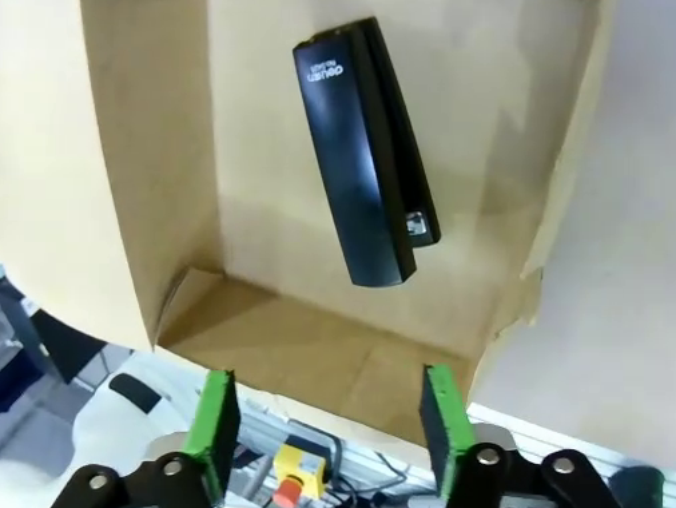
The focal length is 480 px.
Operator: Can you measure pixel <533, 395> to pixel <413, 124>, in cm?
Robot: roughly 19.1 cm
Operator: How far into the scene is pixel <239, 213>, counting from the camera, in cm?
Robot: roughly 30.3 cm
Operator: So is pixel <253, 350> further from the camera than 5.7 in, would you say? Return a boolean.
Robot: true
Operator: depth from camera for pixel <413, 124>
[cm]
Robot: roughly 22.8 cm
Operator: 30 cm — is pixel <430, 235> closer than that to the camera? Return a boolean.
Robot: true
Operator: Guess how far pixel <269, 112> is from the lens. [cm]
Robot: roughly 25.4 cm
